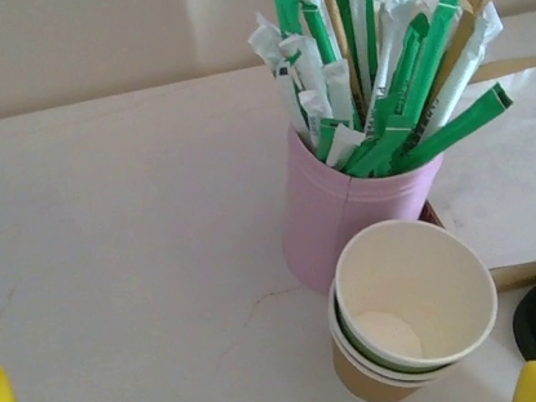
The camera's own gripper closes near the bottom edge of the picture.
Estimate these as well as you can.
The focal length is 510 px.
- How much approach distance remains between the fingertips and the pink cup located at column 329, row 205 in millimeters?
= 224
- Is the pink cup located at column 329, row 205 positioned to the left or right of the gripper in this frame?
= right
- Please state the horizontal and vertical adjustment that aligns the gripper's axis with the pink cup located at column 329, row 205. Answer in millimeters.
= 45 to the right and 71 down
